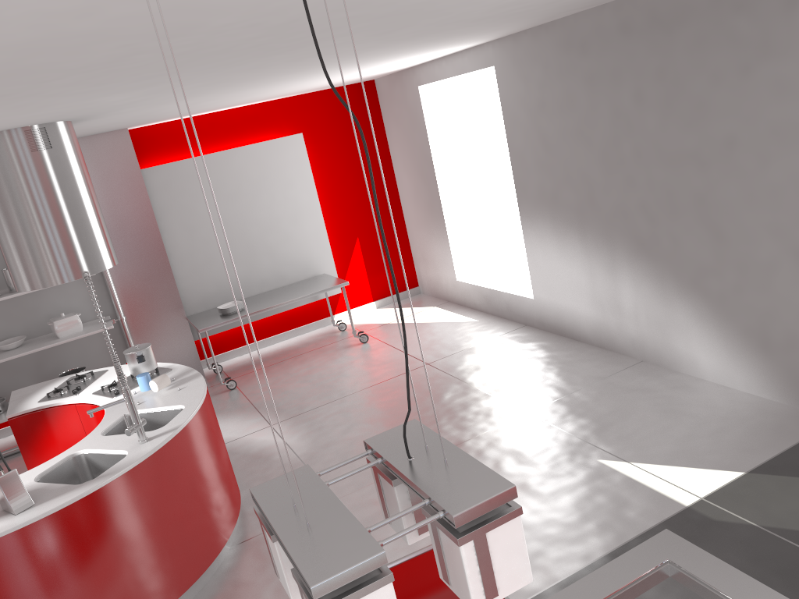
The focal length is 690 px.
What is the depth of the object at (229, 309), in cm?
686.0
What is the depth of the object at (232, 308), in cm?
685.8
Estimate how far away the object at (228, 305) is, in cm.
685.0
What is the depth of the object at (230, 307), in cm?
685.5
